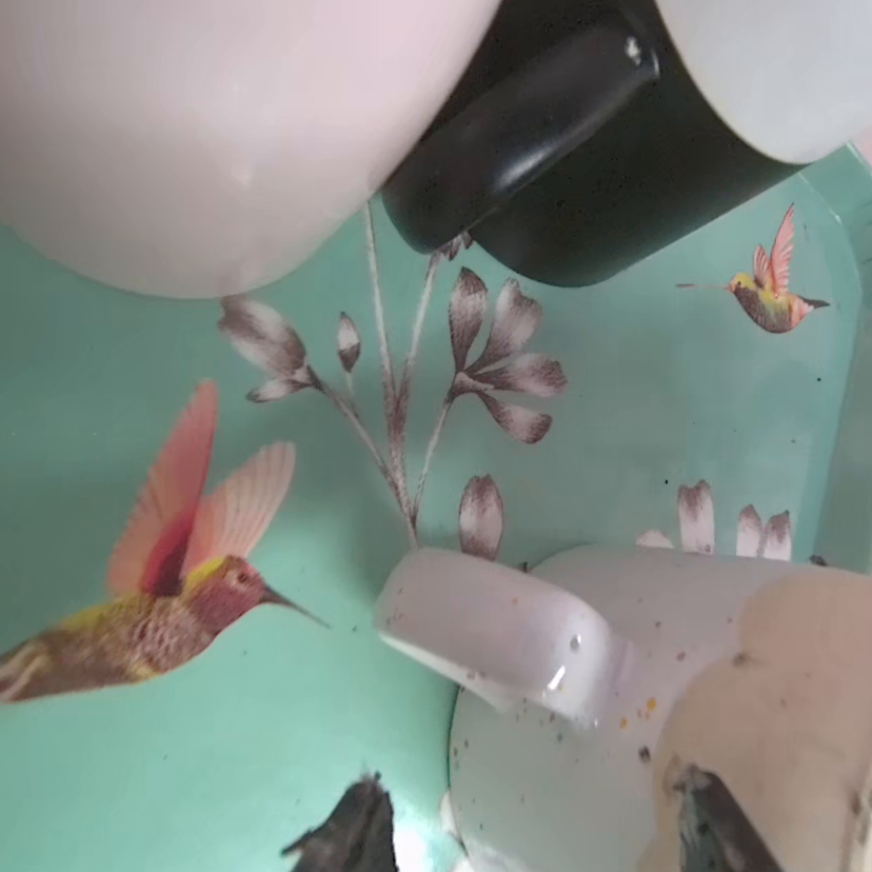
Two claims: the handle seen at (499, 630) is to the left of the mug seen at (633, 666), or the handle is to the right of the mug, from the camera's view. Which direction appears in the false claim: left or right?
right
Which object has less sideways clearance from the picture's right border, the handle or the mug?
the mug
